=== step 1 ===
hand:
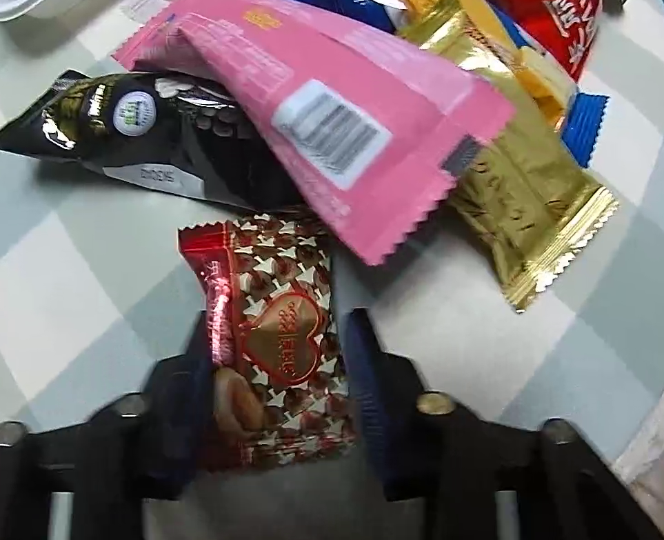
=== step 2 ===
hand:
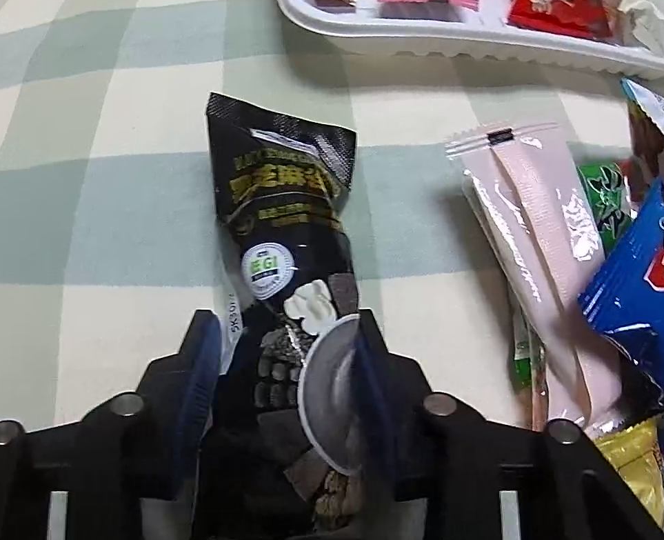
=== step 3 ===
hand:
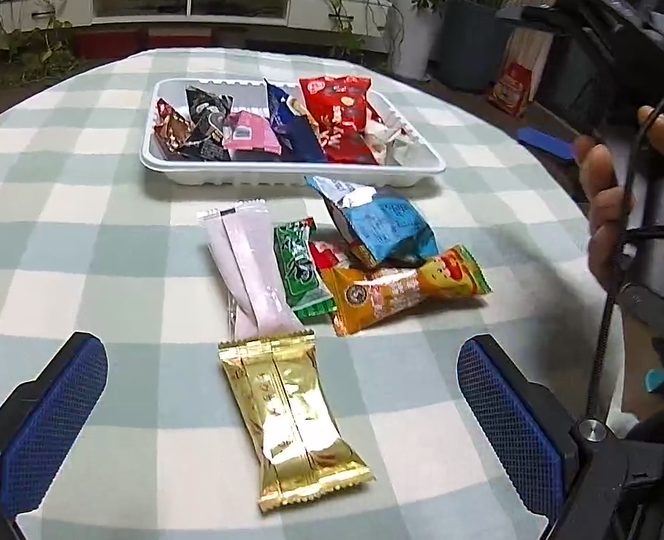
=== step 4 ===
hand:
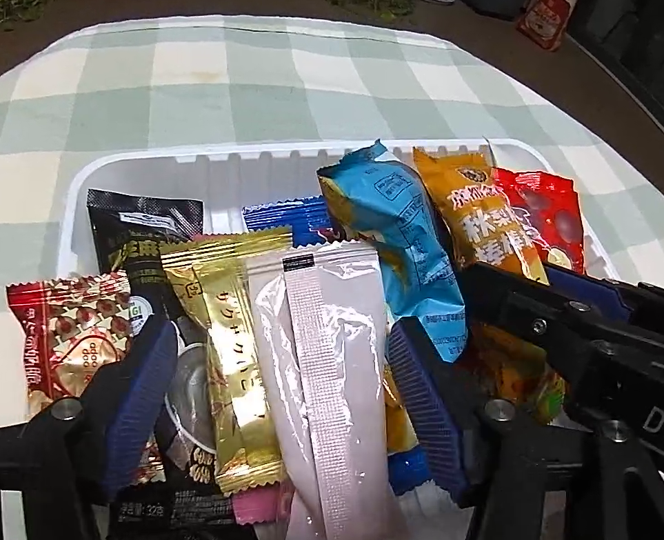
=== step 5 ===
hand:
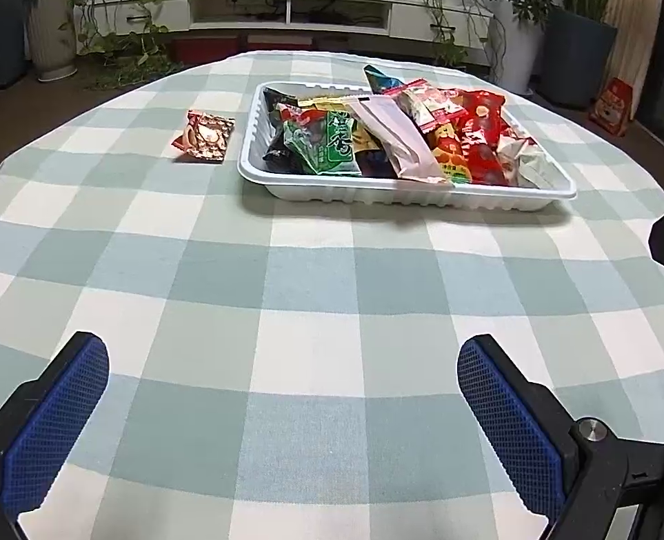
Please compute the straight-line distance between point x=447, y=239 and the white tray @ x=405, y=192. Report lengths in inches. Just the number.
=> 2.0
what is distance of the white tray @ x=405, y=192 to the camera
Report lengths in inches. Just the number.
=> 12.7
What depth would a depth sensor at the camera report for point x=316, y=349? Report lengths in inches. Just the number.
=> 9.1
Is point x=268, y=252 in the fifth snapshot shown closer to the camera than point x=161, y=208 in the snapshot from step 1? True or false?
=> False
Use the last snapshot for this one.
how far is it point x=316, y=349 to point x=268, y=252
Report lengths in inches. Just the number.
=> 3.3
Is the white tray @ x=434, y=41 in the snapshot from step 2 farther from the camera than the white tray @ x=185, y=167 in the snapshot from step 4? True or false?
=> False
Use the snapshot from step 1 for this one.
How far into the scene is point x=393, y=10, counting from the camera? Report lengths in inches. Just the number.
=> 4.6
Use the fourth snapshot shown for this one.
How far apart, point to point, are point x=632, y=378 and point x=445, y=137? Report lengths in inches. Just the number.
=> 9.1
